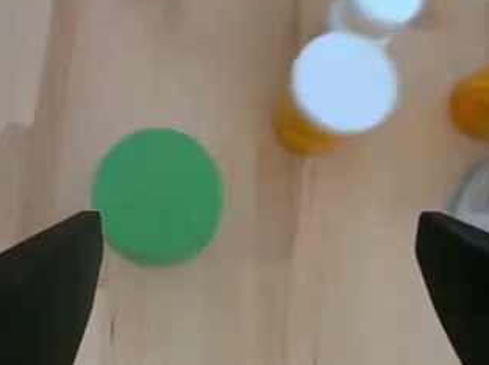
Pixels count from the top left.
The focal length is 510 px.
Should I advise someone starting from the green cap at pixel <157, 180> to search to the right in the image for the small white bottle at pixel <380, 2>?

Yes.

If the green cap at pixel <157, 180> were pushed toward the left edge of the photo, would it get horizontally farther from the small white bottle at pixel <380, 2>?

Yes.

